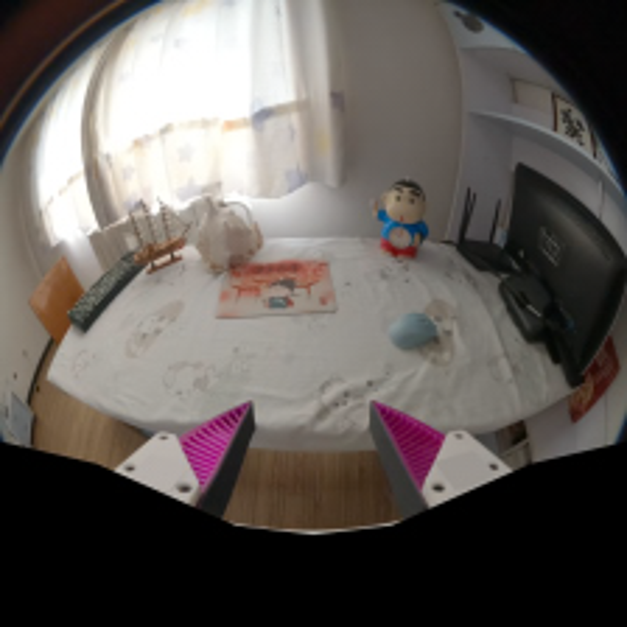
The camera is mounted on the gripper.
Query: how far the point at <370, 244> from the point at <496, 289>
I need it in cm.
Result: 40.8 cm.
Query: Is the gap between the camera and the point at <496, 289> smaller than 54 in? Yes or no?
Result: Yes.
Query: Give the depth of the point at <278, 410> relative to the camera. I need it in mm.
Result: 356 mm.
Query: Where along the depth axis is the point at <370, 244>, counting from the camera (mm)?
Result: 704 mm.
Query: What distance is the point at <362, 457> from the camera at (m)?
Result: 0.972 m.
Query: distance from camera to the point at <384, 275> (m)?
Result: 0.595 m.
